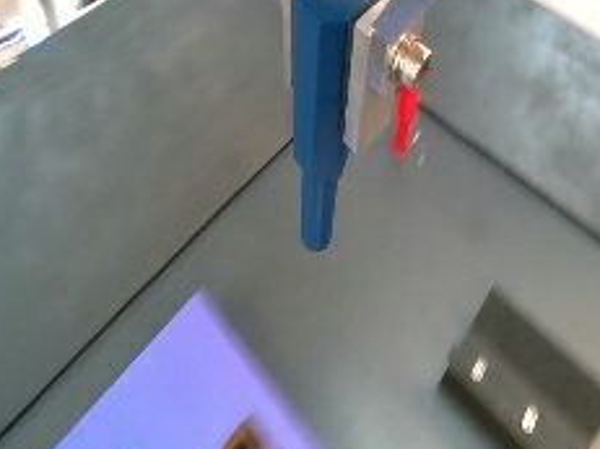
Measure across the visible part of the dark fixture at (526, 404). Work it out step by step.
Physical size ≈ 9.0 cm
Endpoints: (497, 438), (569, 356)
Size in pixels = √((569 - 497)² + (438 - 356)²) = 109 px
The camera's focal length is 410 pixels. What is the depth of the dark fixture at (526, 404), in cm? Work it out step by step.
Depth = focal length × physical size / size in pixels = 410 × 9.0 / 109 = 33.9 cm
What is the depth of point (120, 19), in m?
0.420
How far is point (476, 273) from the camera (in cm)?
44.3
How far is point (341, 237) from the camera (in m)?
0.468
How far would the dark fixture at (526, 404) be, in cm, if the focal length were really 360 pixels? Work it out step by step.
Depth = focal length × physical size / size in pixels = 360 × 9.0 / 109 = 29.7 cm
